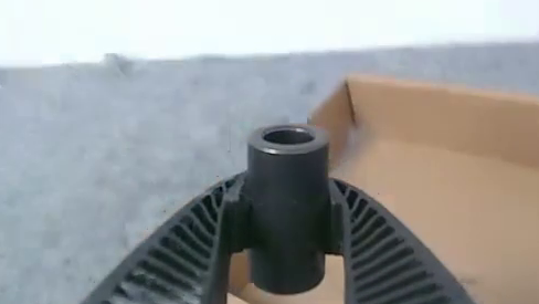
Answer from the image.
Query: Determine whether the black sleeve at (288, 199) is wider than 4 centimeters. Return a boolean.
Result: false
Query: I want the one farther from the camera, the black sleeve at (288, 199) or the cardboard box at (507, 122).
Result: cardboard box
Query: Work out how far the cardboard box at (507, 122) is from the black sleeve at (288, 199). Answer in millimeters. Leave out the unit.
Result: 194
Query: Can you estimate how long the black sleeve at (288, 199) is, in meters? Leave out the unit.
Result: 0.041
